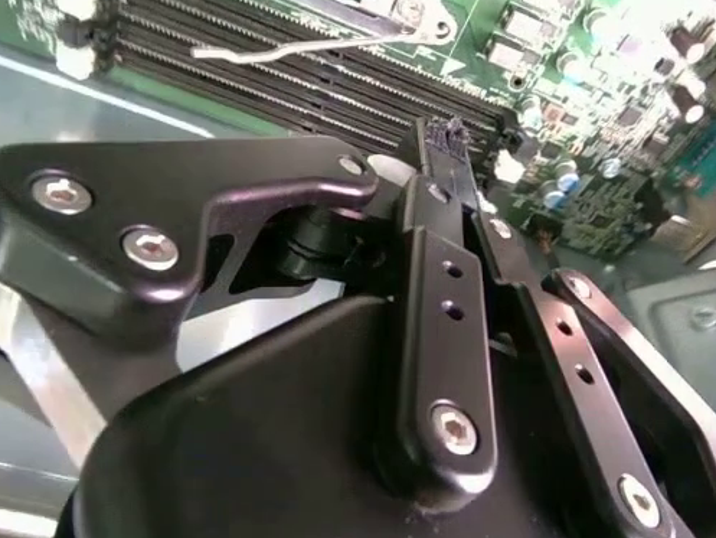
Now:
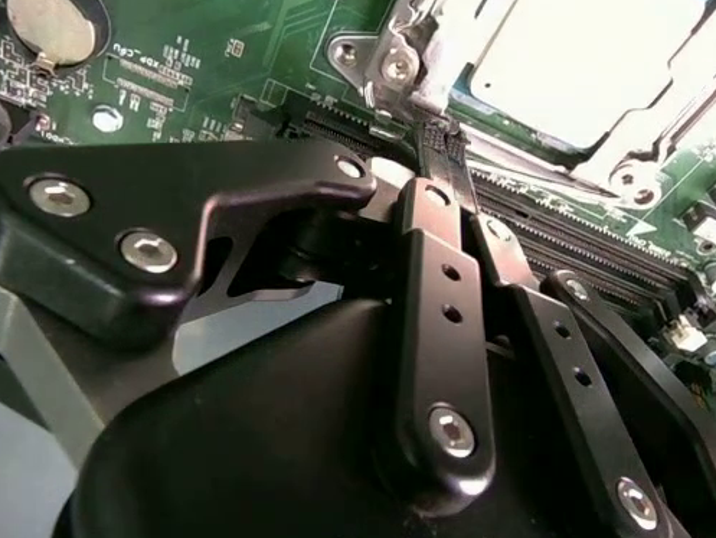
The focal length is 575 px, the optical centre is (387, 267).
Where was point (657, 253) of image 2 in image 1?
[474, 91]
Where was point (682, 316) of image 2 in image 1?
[501, 150]
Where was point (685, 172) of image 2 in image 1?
[471, 2]
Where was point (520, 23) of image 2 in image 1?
out of view
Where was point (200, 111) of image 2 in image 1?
out of view
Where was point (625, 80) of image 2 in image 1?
out of view
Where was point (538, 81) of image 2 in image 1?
out of view
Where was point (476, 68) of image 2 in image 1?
out of view
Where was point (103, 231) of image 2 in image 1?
on the gripper
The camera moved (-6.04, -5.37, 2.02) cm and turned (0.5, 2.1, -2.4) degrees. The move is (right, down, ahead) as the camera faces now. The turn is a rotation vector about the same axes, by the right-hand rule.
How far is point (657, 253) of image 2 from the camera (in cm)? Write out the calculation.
In image 1: (474, 91)
Lens distortion: small
Corrected for the turn = (474, 91) rotated by (-0.5, -2.1, 2.4) degrees = (459, 101)
Parallax in x = 459 - 657 = -198 px
Pixels from centre = 459 - 387 = 72 px
Depth = (focal length · move right - pixels from centre · move ahead) / parallax = (575 · (-6.04) - 72 · 2.02) / (-198) = (-3473 - 145.44) / (-198) = -3618.44 / (-198) = 18.3 cm
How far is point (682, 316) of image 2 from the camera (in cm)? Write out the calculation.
In image 1: (501, 150)
Lens distortion: small
Corrected for the turn = (501, 150) rotated by (-0.5, -2.1, 2.4) degrees = (484, 160)
Parallax in x = 484 - 682 = -198 px
Pixels from centre = 484 - 387 = 97 px
Depth = (focal length · move right - pixels from centre · move ahead) / parallax = (575 · (-6.04) - 97 · 2.02) / (-198) = (-3473 - 195.94) / (-198) = -3668.94 / (-198) = 18.5 cm
